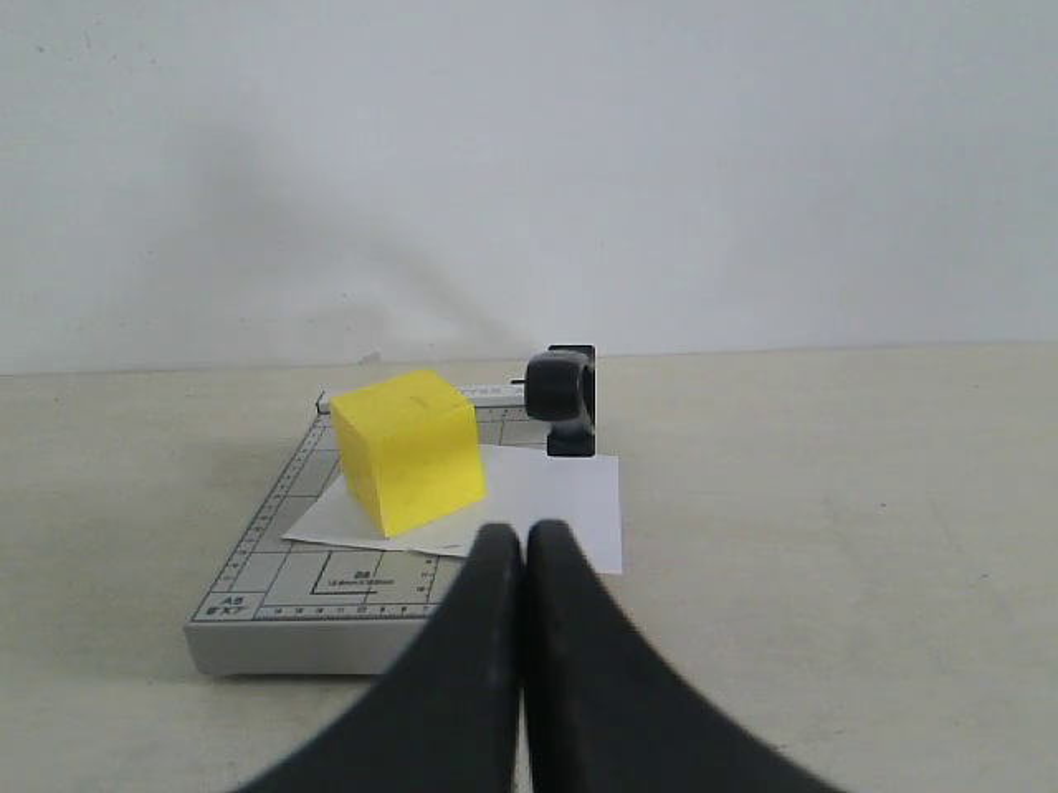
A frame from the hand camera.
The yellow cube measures 81 mm across.
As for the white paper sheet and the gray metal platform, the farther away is the white paper sheet.
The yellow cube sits 422 mm from the camera.
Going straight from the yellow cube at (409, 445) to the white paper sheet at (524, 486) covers 81 mm.
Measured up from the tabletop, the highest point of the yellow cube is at 100 mm.
